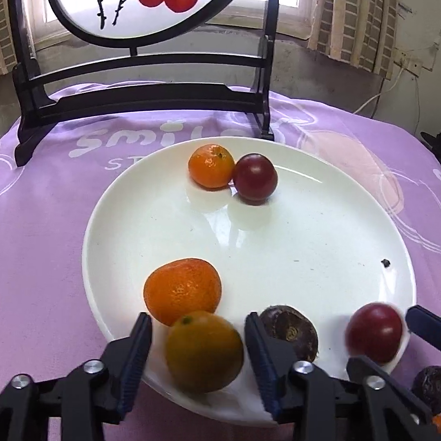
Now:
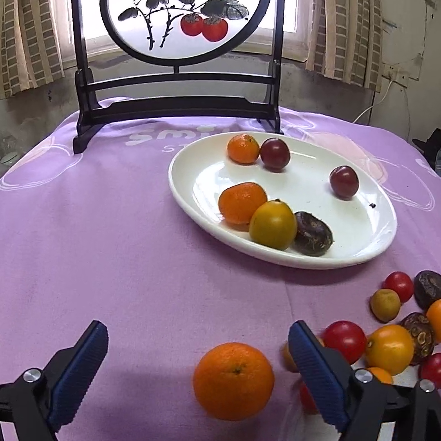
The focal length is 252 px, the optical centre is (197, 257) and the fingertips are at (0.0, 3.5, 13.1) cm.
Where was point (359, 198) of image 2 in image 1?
[368, 249]
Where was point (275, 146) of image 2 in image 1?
[255, 167]
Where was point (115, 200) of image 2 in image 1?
[35, 256]
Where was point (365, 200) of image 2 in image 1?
[376, 252]
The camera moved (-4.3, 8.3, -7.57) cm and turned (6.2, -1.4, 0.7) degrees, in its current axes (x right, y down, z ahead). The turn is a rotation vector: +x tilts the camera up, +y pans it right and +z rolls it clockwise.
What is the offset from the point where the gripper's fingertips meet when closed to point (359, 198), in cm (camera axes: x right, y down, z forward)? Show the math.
Match in image 1: (368, 249)
Lens distortion: too large to triangulate
Depth ≈ 26.1 cm
Right of the camera ≈ 20.2 cm
Down from the camera ≈ -7.3 cm
Offset = (right, down, depth) - fingertips = (20.2, -7.3, 26.1) - (0.0, 3.5, 13.1) = (20.2, -10.8, 13.0) cm
Would closing now pinch that exact spot? no
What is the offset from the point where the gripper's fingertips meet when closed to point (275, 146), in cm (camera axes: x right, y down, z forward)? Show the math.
Match in image 1: (255, 167)
Lens distortion: too large to triangulate
Depth ≈ 28.0 cm
Right of the camera ≈ 9.7 cm
Down from the camera ≈ -13.7 cm
Offset = (right, down, depth) - fingertips = (9.7, -13.7, 28.0) - (0.0, 3.5, 13.1) = (9.7, -17.2, 14.9) cm
Would closing now pinch that exact spot? no
